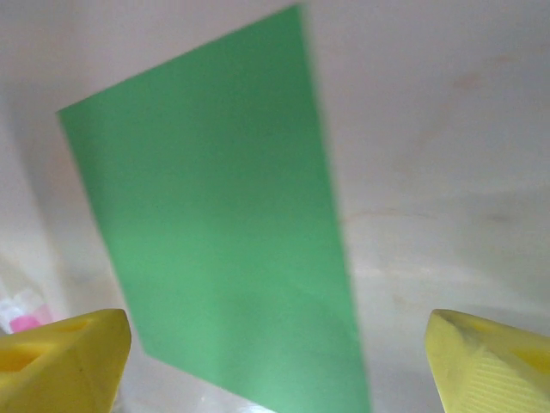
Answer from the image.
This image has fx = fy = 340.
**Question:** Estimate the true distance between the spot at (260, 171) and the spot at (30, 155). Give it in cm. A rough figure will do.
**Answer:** 24

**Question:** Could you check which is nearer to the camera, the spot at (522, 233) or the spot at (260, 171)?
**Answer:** spot at (522, 233)

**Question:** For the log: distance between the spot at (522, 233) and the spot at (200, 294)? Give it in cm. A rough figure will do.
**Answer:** 16

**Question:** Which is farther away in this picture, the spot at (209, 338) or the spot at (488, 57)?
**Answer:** spot at (209, 338)

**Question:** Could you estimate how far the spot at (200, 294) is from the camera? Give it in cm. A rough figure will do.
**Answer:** 20

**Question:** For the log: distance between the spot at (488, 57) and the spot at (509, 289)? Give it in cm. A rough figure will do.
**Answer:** 7

